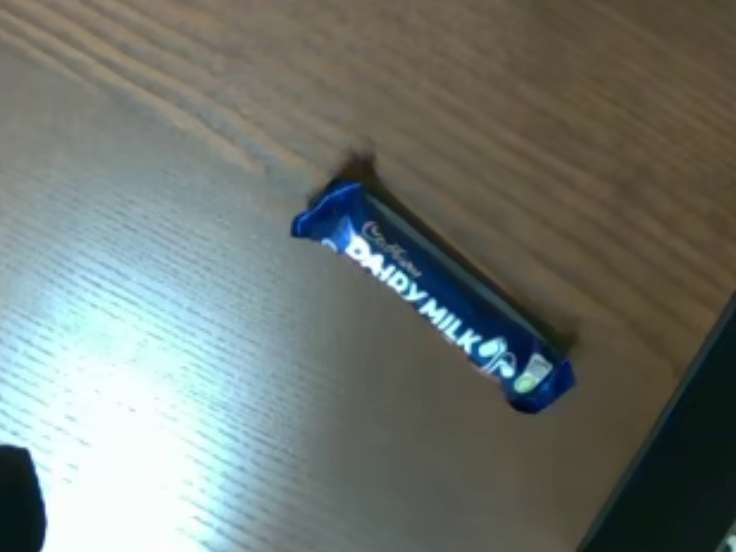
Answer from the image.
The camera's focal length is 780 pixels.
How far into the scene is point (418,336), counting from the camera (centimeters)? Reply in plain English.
The estimated depth of point (418,336) from the camera is 37.1 cm.

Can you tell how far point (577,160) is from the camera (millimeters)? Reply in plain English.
From the viewpoint of this photo, point (577,160) is 356 mm away.

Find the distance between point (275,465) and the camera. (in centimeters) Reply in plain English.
Along the camera's viewing axis, point (275,465) is 38.2 cm out.

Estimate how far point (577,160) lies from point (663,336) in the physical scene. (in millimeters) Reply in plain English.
Measured point to point, point (663,336) and point (577,160) are 97 mm apart.

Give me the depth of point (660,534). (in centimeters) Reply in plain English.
Looking through the camera, point (660,534) is about 34.5 cm away.

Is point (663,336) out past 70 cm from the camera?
no

